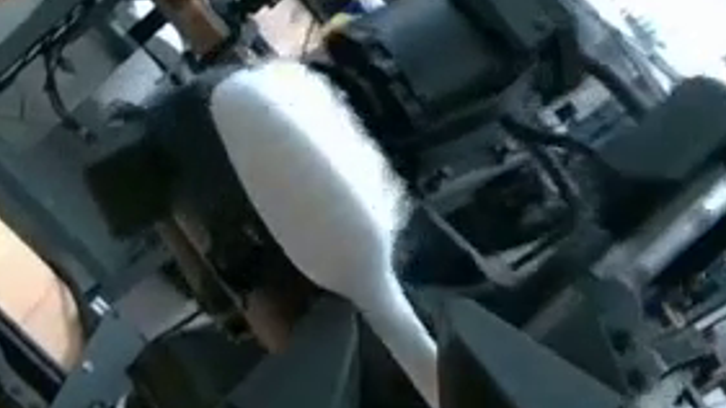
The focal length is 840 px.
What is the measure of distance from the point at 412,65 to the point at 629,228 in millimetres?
90

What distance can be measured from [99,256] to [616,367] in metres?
1.978

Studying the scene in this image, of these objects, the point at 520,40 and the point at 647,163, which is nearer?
the point at 647,163

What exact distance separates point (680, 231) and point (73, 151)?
2.212 m

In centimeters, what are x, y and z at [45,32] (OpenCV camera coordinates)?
(-68.8, -37.3, 178.0)

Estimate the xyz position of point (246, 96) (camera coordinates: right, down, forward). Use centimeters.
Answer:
(-2.6, -2.4, 18.6)

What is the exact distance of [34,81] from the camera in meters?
2.252

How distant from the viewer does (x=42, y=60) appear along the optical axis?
2246mm

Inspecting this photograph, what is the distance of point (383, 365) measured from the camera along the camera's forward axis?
0.634 feet

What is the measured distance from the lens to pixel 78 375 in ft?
2.240

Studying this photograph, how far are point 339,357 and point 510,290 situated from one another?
0.383ft

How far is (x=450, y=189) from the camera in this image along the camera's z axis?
251 mm

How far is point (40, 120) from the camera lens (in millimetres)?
2188

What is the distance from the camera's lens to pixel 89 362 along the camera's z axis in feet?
2.301

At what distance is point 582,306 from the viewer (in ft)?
0.643

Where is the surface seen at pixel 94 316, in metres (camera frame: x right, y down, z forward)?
(-0.248, 0.103, 0.764)

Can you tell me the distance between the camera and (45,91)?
2.293 metres

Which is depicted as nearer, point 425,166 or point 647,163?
point 647,163

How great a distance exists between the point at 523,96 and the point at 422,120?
1.36 inches

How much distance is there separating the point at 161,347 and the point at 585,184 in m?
0.475
